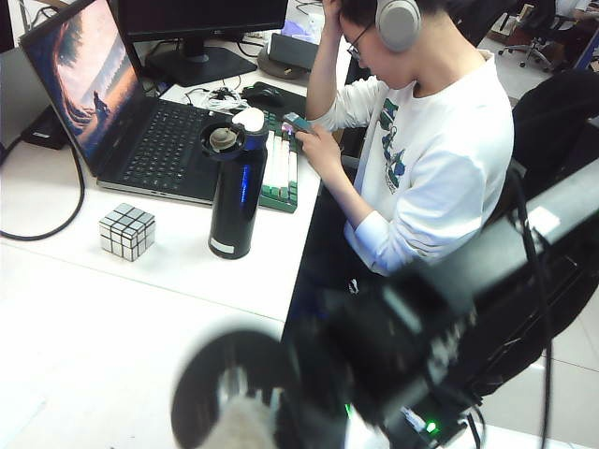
Input: how far apart the seated person at (421, 159) and the silver cube at (126, 231)
Report lengths in m. No need to be exact.
Output: 0.56m
Input: depth of the black bottle at (236, 192)
Report lengths in m. No need to be exact.
Output: 0.65m
Input: So which is further, the seated person at (421, 159) or the silver cube at (126, 231)?
Output: the seated person
Input: Between the laptop at (132, 112) and pixel (110, 364), what's closest to the camera?
Output: pixel (110, 364)
Input: Is the distance from the camera to pixel (248, 65) greater than the distance to pixel (314, 109)? Yes or no?
Output: yes
Input: Compare the depth of pixel (11, 381) and pixel (350, 158); which is closer to the camera?
Output: pixel (11, 381)
Input: Distance of pixel (325, 260) from the lens, in m? No need to be exact.
Output: 1.06m
